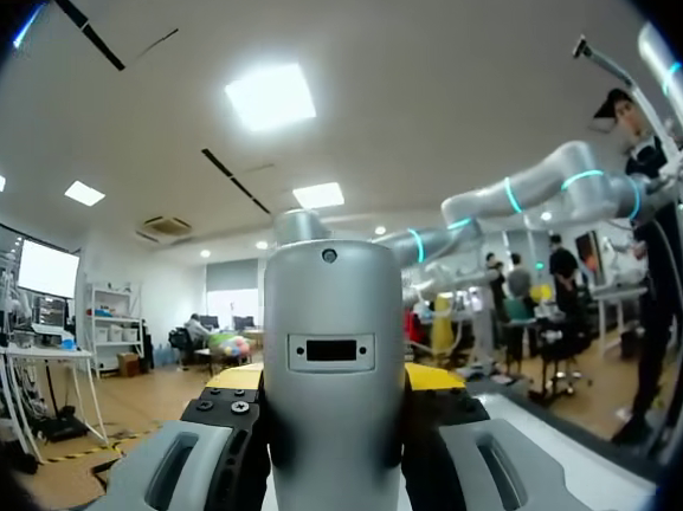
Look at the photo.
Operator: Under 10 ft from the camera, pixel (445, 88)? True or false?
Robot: True
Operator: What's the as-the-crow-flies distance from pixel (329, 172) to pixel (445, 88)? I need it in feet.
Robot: About 5.5 ft
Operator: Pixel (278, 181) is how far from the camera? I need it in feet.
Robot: About 9.7 ft
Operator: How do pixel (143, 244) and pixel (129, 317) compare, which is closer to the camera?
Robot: Pixel (129, 317)
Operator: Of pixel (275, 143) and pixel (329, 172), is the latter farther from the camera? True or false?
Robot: True
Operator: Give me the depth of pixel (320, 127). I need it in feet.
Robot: About 7.0 ft
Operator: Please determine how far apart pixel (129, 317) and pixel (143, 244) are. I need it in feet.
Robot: About 5.0 ft
